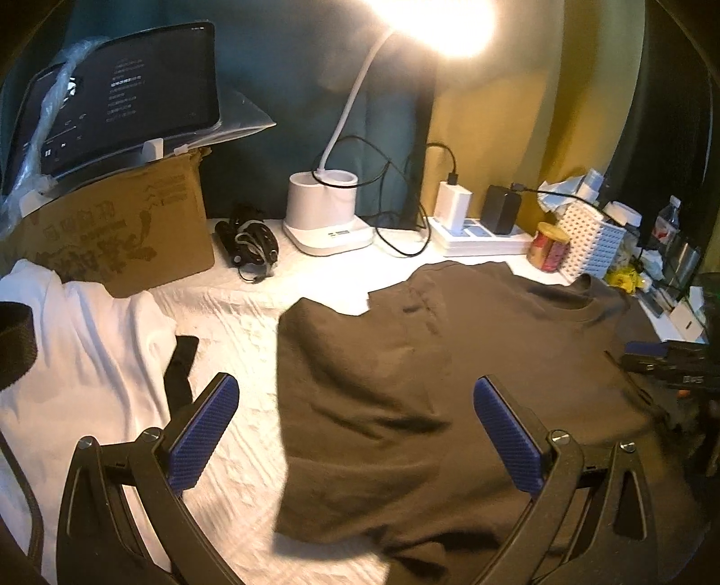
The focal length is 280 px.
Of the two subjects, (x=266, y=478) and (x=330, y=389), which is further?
(x=330, y=389)

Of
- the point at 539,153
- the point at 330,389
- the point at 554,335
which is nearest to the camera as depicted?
the point at 330,389

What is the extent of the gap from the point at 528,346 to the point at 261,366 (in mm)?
237

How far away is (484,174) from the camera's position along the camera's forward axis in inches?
13.18

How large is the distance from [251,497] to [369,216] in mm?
361

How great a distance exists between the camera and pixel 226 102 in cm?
18.8

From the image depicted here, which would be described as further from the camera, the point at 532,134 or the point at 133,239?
the point at 532,134

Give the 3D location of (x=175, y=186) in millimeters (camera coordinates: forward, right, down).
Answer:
(186, -157, -95)

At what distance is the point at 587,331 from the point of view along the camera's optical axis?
0.816 ft

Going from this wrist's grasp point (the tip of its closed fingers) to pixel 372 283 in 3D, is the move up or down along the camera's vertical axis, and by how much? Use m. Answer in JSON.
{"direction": "up", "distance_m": 0.049}

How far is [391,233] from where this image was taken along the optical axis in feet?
1.217

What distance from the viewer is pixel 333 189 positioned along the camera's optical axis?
0.307 meters

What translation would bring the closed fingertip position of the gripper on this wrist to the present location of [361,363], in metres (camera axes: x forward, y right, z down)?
(0.045, 0.002, 0.008)

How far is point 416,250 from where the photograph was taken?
343 mm

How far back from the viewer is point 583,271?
31.4 centimetres

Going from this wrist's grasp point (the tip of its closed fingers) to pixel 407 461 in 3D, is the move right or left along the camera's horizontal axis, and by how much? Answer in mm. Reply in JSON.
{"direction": "right", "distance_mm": 29}

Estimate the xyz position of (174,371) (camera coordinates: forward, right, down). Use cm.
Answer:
(16.0, -13.1, 5.3)

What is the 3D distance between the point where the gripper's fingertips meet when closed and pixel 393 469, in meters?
0.063

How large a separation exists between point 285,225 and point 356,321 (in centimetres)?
18.3

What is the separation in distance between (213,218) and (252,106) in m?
0.195

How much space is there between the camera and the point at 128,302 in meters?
0.161

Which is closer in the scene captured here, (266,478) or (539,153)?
(266,478)

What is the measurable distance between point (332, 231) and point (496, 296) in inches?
8.17

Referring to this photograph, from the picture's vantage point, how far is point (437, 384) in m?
0.187

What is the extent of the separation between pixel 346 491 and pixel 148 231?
254 mm

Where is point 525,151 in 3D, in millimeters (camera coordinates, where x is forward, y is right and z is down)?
(299, 237, -206)

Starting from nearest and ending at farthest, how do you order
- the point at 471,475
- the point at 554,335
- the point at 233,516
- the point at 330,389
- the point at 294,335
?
the point at 233,516, the point at 471,475, the point at 330,389, the point at 294,335, the point at 554,335
